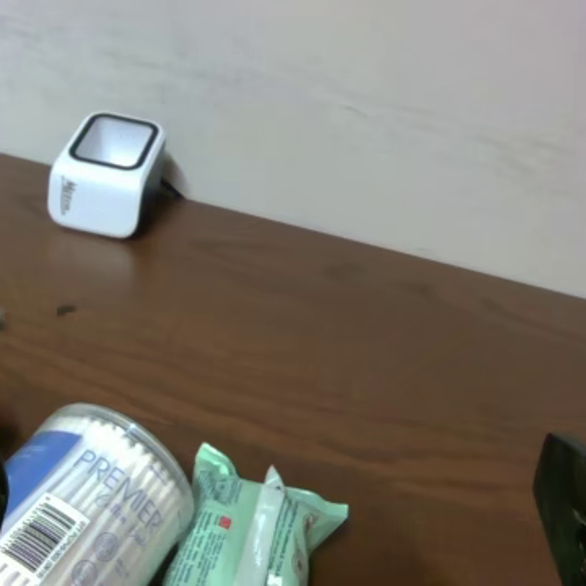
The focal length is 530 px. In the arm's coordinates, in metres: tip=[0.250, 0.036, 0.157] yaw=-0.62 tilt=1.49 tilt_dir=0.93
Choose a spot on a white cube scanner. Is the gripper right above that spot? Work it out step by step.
White cube scanner: pixel (108, 168)
Where the gripper would land: below the picture
Offset right in the picture ≈ -0.131 m
Offset up in the picture ≈ 0.421 m
Picture right, in the arm's axes = (cos(yaw), sin(yaw)) = (cos(-0.62), sin(-0.62)) = (0.814, -0.581)
Picture up, in the arm's axes = (-sin(yaw), cos(yaw)) = (0.581, 0.814)
Move = offset right × picture right + offset up × picture up = -0.131 × (0.814, -0.581) + 0.421 × (0.581, 0.814) = (0.138, 0.419) m
Goal = tip + move = (0.250, 0.036) + (0.138, 0.419) = (0.388, 0.455) m
Length of the move = √(0.138² + 0.419²) = 0.441 m
Lined up (within 0.02 m)? 0.441 ≥ 0.02, so no
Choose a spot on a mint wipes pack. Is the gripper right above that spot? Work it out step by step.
Mint wipes pack: pixel (267, 521)
Where the gripper would land: below the picture
Offset right in the picture ≈ 0.025 m
Offset up in the picture ≈ 0.094 m
Picture right, in the arm's axes = (cos(yaw), sin(yaw)) = (cos(-0.62), sin(-0.62)) = (0.814, -0.581)
Picture up, in the arm's axes = (-sin(yaw), cos(yaw)) = (0.581, 0.814)
Move = offset right × picture right + offset up × picture up = 0.025 × (0.814, -0.581) + 0.094 × (0.581, 0.814) = (0.075, 0.062) m
Goal = tip + move = (0.250, 0.036) + (0.075, 0.062) = (0.325, 0.098) m
Length of the move = √(0.075² + 0.062²) = 0.097 m
Lined up (within 0.02 m)? 0.097 ≥ 0.02, so no
